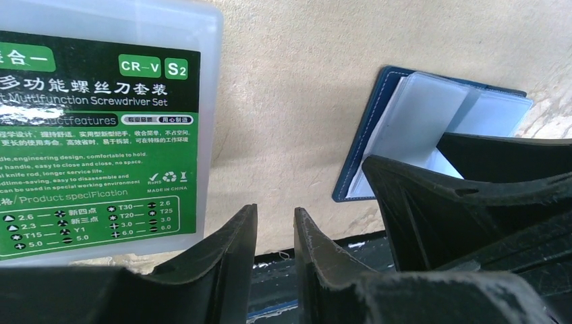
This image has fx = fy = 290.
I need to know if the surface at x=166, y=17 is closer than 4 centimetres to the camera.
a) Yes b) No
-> b
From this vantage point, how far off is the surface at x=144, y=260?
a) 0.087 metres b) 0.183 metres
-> b
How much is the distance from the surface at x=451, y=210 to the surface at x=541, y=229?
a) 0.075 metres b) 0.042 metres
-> b
